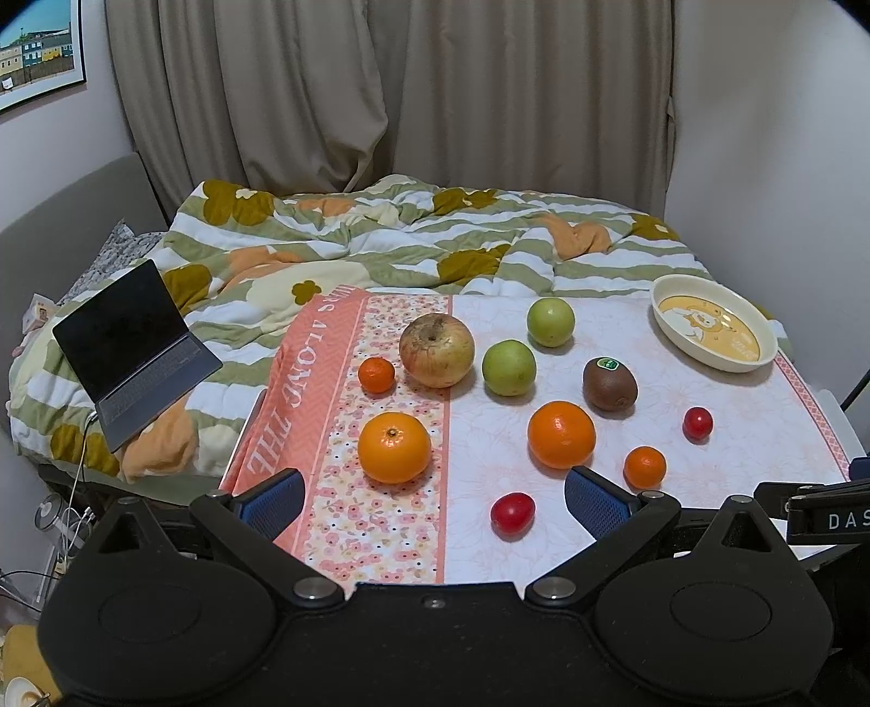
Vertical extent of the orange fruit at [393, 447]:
0.047 m
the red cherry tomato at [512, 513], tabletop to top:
0.023 m
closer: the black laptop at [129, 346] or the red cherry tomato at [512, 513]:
The red cherry tomato
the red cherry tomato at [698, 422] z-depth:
0.332 m
